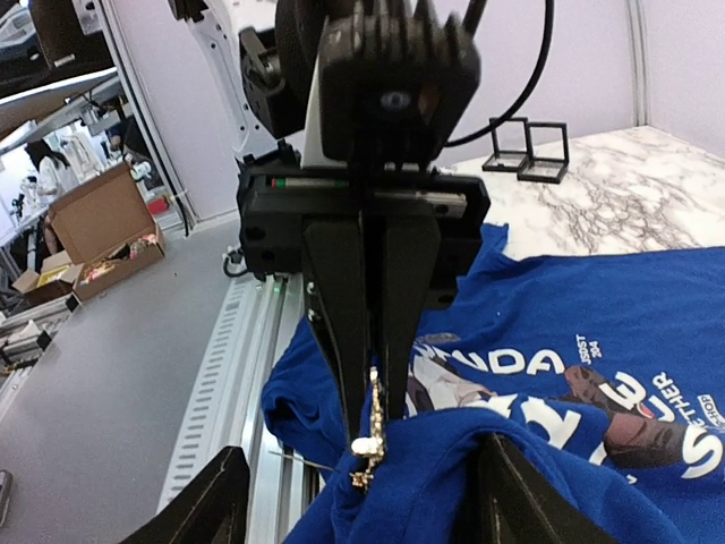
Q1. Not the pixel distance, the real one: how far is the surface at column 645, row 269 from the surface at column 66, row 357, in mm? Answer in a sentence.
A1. The distance from the surface at column 645, row 269 to the surface at column 66, row 357 is 754 mm.

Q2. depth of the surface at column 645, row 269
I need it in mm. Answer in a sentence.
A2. From the viewpoint of this photo, the surface at column 645, row 269 is 313 mm away.

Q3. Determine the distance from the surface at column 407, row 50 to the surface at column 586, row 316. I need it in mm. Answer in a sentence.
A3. From the surface at column 407, row 50 to the surface at column 586, row 316 it is 303 mm.

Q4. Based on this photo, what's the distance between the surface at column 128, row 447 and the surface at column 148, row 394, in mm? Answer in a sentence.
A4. The distance from the surface at column 128, row 447 to the surface at column 148, row 394 is 68 mm.

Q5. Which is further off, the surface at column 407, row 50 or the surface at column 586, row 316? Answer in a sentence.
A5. Out of the surface at column 407, row 50 and the surface at column 586, row 316, the one further from the camera is the surface at column 586, row 316.

